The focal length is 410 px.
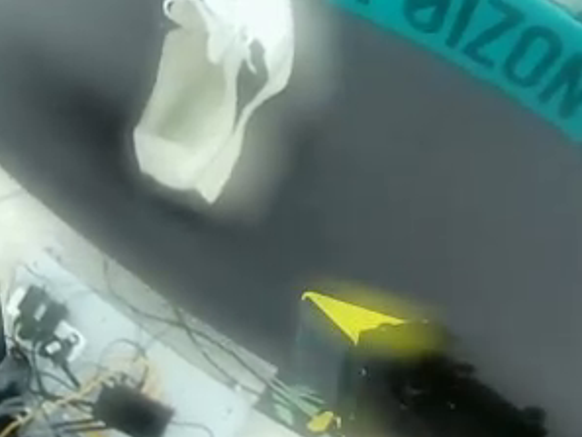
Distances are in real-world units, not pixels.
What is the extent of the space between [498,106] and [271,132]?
0.951ft

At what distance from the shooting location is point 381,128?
1.472ft

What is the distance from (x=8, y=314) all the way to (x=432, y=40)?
47.82 inches

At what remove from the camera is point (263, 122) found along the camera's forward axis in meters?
0.449

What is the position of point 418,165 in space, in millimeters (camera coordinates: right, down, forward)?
(143, -52, 441)

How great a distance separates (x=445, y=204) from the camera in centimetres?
43.3

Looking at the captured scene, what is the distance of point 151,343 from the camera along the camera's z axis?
1.019 m

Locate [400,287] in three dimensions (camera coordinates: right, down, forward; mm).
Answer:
(116, 72, 416)

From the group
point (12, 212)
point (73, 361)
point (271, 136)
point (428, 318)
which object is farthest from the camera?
point (12, 212)

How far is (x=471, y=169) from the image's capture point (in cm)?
44.1

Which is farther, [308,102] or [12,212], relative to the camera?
[12,212]

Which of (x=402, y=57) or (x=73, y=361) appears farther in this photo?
(x=73, y=361)

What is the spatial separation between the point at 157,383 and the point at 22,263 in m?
0.545

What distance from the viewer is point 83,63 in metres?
0.465

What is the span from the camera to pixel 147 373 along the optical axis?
0.999m

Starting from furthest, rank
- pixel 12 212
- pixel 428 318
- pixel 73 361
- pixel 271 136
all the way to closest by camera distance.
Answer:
pixel 12 212 → pixel 73 361 → pixel 271 136 → pixel 428 318

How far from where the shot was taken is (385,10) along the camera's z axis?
447 millimetres

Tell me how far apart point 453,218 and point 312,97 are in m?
0.209

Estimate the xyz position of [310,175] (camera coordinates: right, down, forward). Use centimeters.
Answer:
(2.1, -4.4, 43.8)

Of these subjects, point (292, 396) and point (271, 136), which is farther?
point (292, 396)

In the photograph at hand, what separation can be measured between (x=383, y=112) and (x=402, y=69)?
6.5cm

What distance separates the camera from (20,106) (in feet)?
1.482

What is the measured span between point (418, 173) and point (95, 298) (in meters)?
0.927
